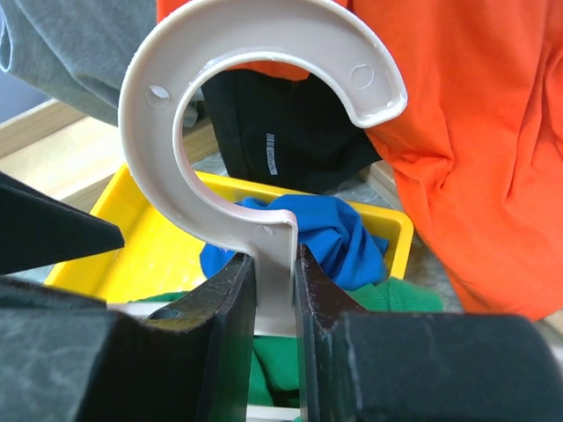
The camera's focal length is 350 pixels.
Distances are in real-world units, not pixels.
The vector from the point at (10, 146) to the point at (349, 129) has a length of 59.8 cm.
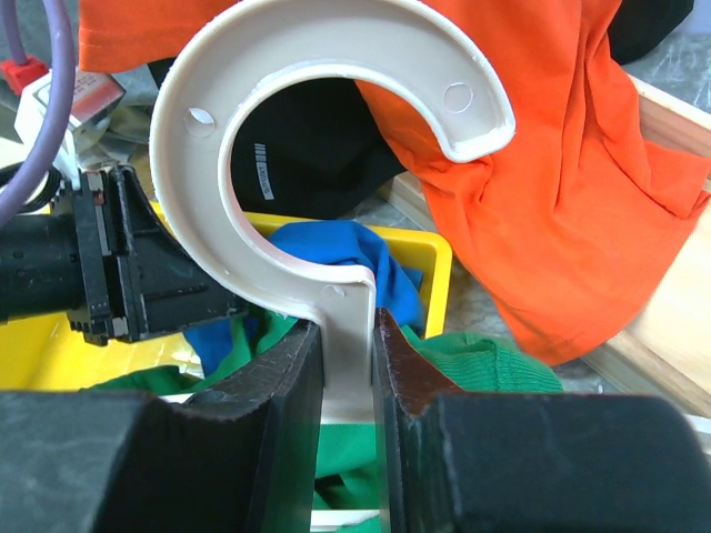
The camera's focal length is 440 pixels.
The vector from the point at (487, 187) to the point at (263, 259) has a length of 31.3 cm.
